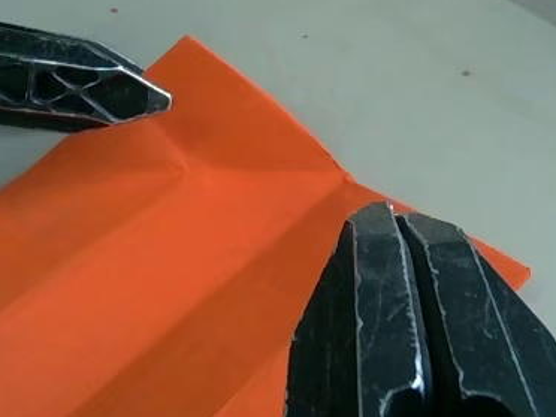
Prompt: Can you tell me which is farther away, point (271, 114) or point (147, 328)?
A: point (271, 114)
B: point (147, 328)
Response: A

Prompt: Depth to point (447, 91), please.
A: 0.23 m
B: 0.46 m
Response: A

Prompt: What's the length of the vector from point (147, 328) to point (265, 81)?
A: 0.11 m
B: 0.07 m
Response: A

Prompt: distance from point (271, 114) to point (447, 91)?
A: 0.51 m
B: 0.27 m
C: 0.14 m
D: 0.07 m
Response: D

